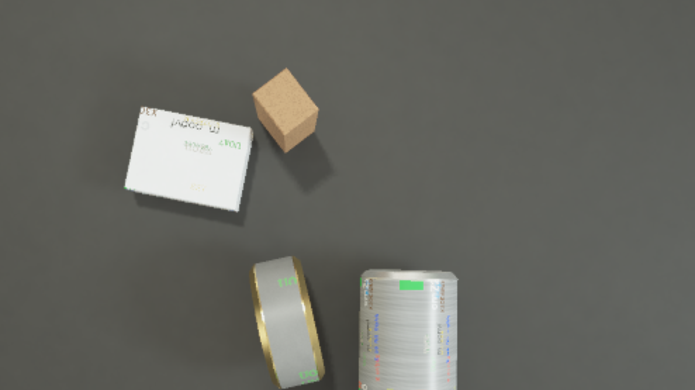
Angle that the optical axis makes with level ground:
84 deg
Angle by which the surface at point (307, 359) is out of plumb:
57 deg
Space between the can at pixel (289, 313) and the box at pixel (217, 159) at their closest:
40 mm
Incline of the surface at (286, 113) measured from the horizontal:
0 deg
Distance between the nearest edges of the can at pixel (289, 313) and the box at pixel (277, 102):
75 mm
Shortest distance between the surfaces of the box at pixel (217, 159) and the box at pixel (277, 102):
10 mm
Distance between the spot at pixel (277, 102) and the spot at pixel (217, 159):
79 mm
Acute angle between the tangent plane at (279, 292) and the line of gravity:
58 deg
